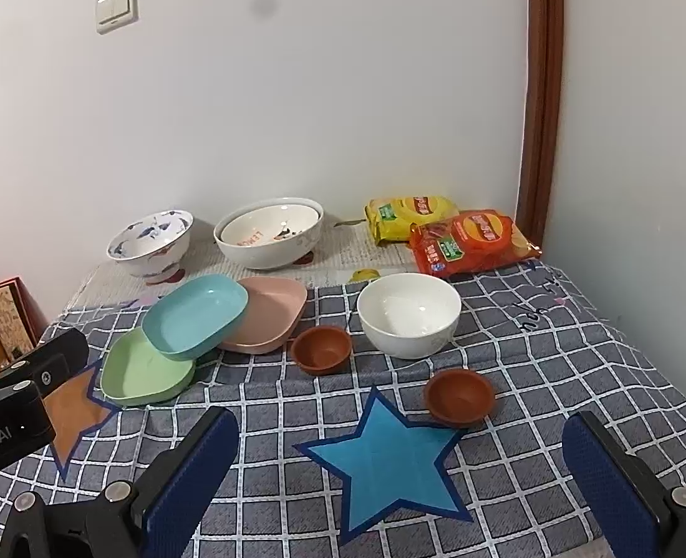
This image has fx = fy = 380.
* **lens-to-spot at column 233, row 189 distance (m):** 0.73
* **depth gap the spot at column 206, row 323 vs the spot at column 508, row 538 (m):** 0.24
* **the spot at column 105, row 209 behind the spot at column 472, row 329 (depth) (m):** 0.25
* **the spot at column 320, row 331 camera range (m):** 0.46
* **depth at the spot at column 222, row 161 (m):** 0.70
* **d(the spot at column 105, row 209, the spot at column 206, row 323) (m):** 0.46
